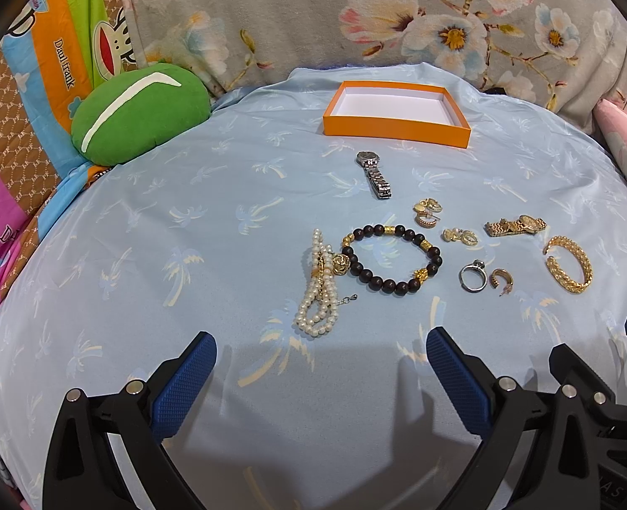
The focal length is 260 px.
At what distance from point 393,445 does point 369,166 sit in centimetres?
24.3

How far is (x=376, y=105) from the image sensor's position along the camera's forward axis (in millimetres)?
405

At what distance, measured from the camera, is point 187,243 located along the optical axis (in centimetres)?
20.3

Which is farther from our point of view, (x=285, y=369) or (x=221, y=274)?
(x=221, y=274)

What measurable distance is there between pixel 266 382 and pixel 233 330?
39mm

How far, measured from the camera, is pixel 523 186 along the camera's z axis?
8.68 inches

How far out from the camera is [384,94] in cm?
43.2

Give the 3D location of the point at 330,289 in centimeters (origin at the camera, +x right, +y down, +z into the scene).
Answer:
(1.0, 2.0, 14.7)

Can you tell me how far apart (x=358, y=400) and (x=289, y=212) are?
6.18 inches

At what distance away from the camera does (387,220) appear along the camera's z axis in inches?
7.74

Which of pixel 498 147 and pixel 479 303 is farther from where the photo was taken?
pixel 498 147

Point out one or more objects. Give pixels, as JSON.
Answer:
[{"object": "cartoon-monkey blanket", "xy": [63, 63]}]

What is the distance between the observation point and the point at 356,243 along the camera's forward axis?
0.18 metres

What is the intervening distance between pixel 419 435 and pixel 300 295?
0.347ft

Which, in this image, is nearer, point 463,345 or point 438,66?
point 463,345

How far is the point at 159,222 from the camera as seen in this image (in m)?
0.23

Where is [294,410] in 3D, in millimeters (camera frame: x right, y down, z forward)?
(-10, 76, 109)

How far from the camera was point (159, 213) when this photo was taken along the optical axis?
246 mm
